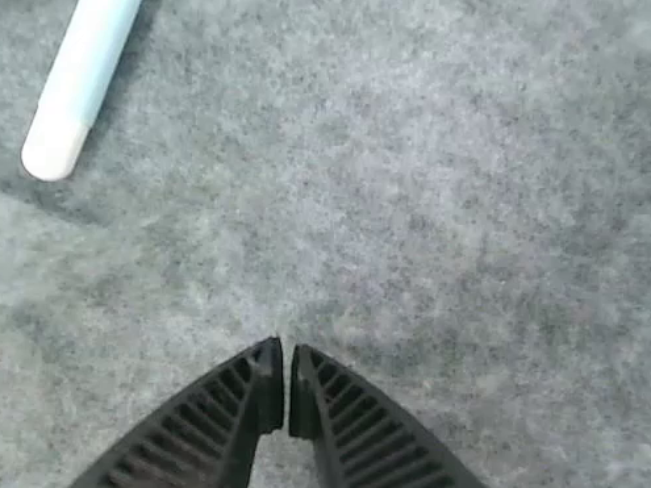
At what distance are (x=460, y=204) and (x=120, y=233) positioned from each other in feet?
0.263

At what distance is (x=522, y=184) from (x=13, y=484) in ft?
0.443

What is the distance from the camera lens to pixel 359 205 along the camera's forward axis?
141mm

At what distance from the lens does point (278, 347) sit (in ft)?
0.419

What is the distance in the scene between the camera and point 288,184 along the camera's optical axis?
14.1 cm

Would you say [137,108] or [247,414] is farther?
[137,108]

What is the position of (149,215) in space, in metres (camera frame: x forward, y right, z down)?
(0.139, -0.041, -0.007)

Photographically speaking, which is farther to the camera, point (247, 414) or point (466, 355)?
point (466, 355)

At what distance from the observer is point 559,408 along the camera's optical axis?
0.136m

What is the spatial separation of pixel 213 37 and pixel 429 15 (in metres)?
0.053

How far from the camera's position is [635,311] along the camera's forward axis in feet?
0.456

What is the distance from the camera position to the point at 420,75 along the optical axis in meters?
0.145

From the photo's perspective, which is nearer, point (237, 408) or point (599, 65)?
point (237, 408)

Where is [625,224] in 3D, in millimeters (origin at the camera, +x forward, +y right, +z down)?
(142, 72, -5)

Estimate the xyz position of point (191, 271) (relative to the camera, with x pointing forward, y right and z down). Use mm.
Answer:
(138, -31, 6)

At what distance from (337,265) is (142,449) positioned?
0.203 feet

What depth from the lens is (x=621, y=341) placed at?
13.8 cm

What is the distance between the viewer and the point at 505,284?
13.9 cm

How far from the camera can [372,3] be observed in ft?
0.483

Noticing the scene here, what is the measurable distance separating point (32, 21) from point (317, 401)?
11.3cm
